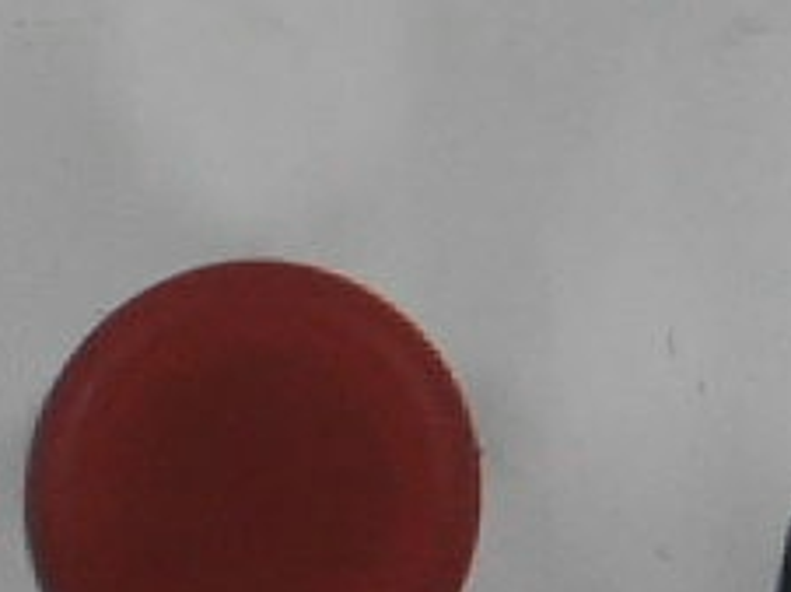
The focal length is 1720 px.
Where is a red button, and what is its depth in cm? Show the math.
Location: (253, 443)
Opposite edges: (29, 495), (477, 495)
Size in pixels = 477 - 29 = 448 px
Physical size: about 3.8 cm
Depth = focal length * physical size / size in pixels = 1720 * 3.8 / 448 = 14.6 cm
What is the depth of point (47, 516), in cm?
14.5
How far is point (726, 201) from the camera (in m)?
0.235
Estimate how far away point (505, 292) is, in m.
0.230
